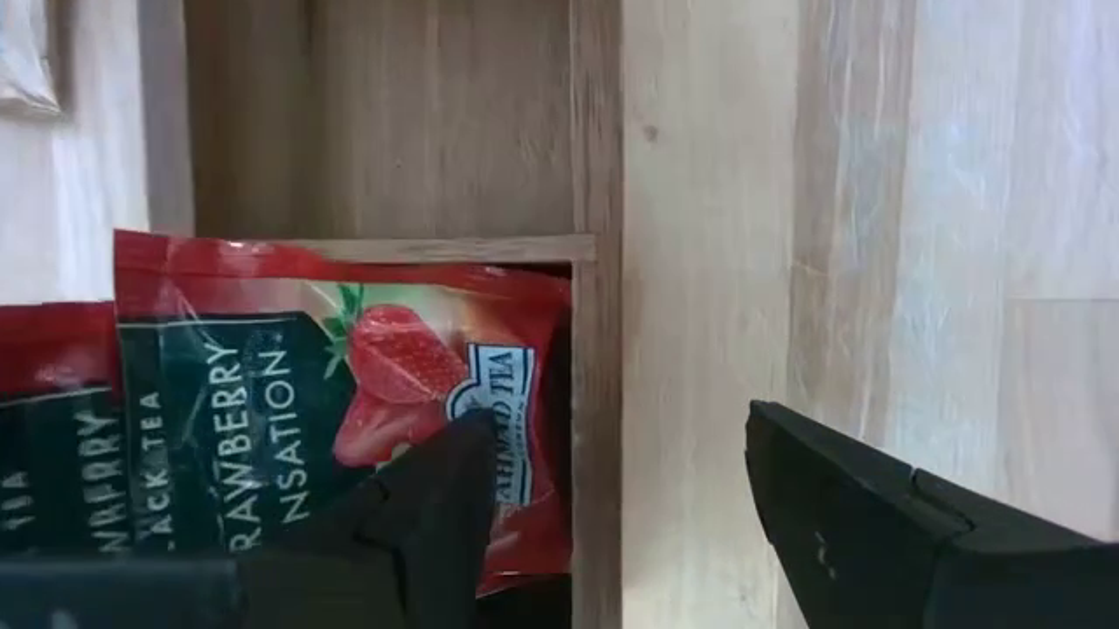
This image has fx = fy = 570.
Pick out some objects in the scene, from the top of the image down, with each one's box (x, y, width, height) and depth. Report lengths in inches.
wooden compartment box: [140, 0, 482, 627]; 5.1 in
red tea bag packet: [115, 232, 455, 360]; 3.5 in
red tea bag packet: [0, 302, 133, 252]; 3.0 in

